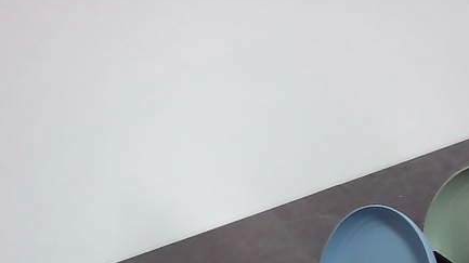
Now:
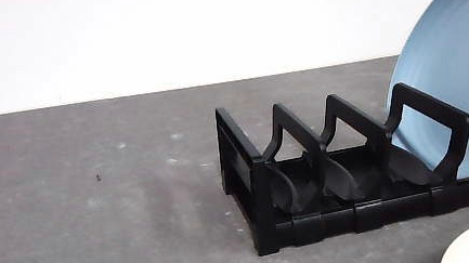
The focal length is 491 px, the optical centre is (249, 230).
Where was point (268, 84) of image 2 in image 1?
[230, 237]
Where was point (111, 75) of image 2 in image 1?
[99, 250]
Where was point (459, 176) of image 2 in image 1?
out of view
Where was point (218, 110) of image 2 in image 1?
out of view
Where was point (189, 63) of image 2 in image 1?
[163, 227]
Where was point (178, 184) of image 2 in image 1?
out of view
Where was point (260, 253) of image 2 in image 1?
out of view
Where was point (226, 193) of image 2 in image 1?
out of view
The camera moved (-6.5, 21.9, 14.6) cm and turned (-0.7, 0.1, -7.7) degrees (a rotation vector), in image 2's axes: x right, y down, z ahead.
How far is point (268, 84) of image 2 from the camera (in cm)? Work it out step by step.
Same point in image 1: (230, 237)
Lens distortion: small
Without the rotation = (230, 237) rotated by (0.7, -0.1, 7.7) degrees = (229, 228)
Shift in y = 228 - 84 = 144 px
Pixels from centre = 228 - 230 = -2 px
Depth = (focal length * move down - pixels from centre * move ahead) / shift = (491 * 21.9 - (-2) * 14.6) / 144 = (10752.9 - (-29.2)) / 144 = 10782.1 / 144 = 74.9 cm
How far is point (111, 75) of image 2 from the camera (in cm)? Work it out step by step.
Same point in image 1: (99, 250)
Lens distortion: small
Without the rotation = (99, 250) rotated by (0.7, -0.1, 7.7) degrees = (97, 224)
Shift in y = 224 - 75 = 149 px
Pixels from centre = 224 - 230 = -6 px
Depth = (focal length * move down - pixels from centre * move ahead) / shift = (491 * 21.9 - (-6) * 14.6) / 149 = (10752.9 - (-87.6)) / 149 = 10840.5 / 149 = 72.8 cm
